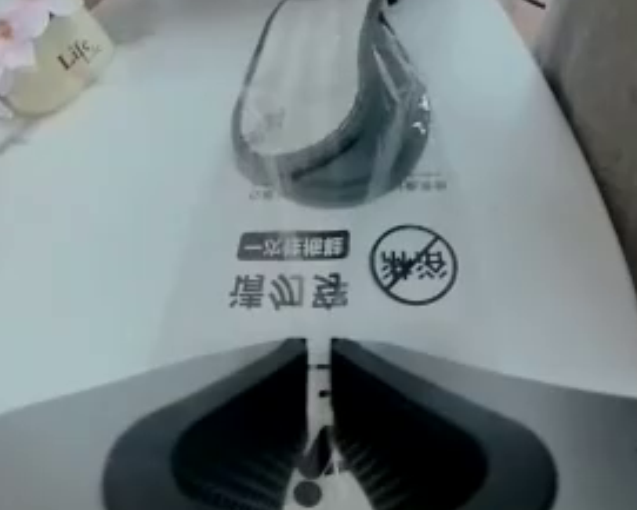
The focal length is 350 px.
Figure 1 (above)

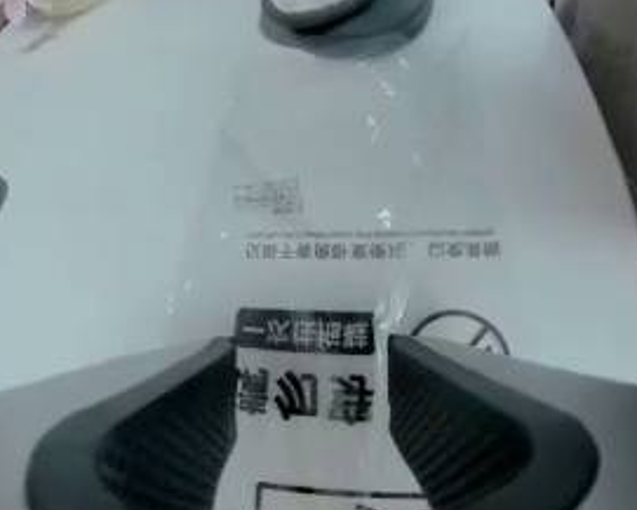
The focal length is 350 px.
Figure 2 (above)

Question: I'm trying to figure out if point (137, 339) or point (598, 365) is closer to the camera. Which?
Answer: Point (598, 365).

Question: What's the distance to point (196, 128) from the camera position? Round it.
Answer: ~19 cm.

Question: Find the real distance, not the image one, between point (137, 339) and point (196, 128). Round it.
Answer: ~12 cm.

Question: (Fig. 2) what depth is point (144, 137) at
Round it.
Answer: ~19 cm.

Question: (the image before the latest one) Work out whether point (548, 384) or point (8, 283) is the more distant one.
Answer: Point (8, 283).

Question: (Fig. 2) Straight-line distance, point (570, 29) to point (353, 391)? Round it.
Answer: ~25 cm.

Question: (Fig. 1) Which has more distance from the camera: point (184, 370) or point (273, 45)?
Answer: Point (273, 45).

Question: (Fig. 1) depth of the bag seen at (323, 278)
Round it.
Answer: ~17 cm.

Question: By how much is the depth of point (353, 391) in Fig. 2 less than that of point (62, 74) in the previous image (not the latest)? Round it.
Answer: 13 cm.

